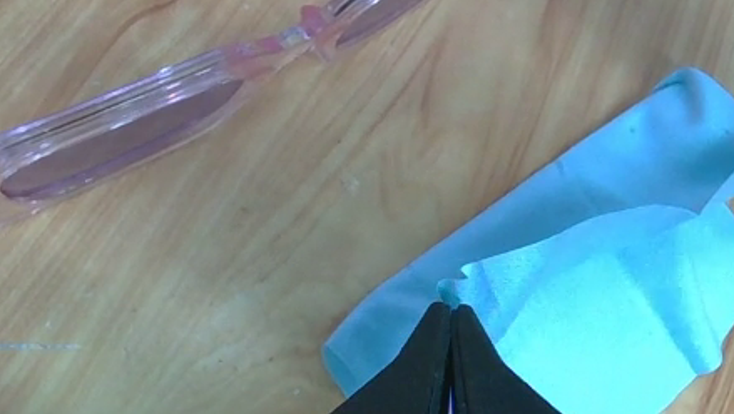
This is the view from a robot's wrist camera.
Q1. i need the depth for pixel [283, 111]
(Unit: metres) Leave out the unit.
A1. 0.184

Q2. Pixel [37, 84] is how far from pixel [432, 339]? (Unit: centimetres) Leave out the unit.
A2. 11.0

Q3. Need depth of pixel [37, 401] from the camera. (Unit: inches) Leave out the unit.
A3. 6.1

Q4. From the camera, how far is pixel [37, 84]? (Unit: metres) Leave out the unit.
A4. 0.171

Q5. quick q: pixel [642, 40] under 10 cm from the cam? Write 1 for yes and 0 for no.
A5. 0

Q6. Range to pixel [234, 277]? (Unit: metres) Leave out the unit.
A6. 0.171

